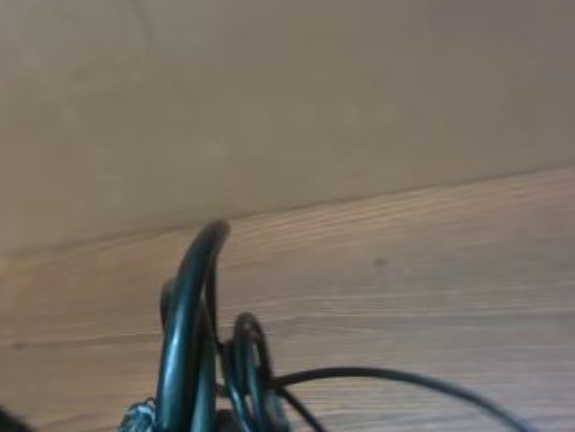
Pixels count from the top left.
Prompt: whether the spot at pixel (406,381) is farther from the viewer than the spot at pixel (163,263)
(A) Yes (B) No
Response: B

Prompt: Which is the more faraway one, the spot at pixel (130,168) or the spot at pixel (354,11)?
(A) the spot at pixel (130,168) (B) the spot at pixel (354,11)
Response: A

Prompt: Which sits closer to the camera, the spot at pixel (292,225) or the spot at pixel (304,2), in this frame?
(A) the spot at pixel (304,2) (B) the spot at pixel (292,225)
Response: A

